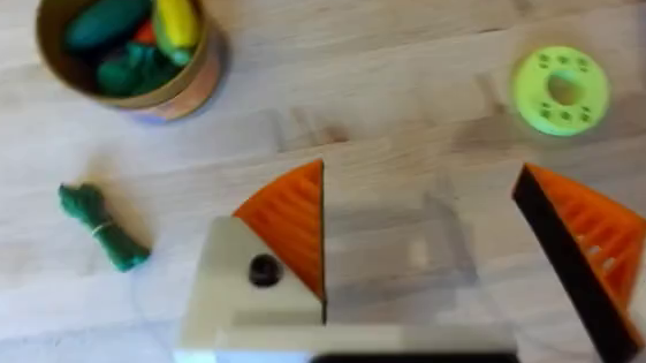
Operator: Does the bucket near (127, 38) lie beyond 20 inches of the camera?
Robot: no
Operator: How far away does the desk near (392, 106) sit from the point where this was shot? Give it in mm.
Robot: About 452 millimetres.
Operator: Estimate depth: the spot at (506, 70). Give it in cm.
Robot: Depth: 46.5 centimetres.
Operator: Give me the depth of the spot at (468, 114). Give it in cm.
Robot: Somewhere near 45.1 centimetres.
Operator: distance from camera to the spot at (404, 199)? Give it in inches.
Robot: Maybe 16.7 inches.
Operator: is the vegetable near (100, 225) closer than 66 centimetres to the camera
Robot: yes
